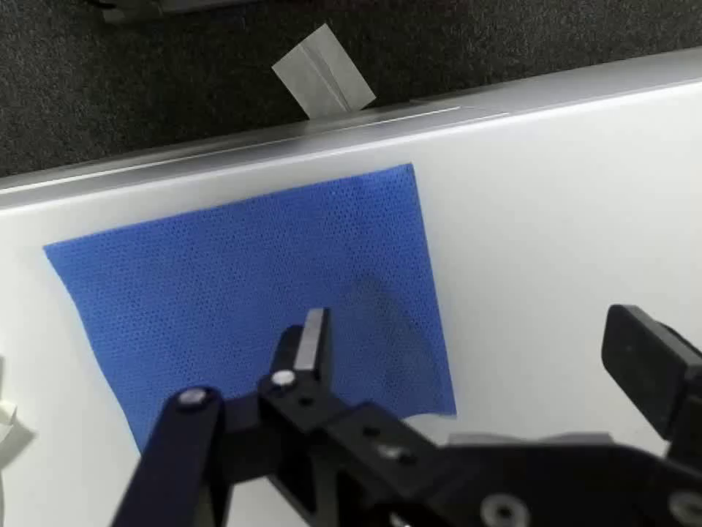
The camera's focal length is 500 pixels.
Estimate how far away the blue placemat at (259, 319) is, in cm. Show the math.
Actual size ≈ 24.5 cm
Edges: (93, 349), (434, 288)
Size in pixels = √((434 − 93)² + (349 − 288)²) = 346 px
Distance from the camera = focal length × actual size ÷ size in pixels = 500 × 24.5 ÷ 346 = 35.4 cm
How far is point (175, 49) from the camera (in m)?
1.12
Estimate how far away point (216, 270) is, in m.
0.34
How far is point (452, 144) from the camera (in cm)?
32.7
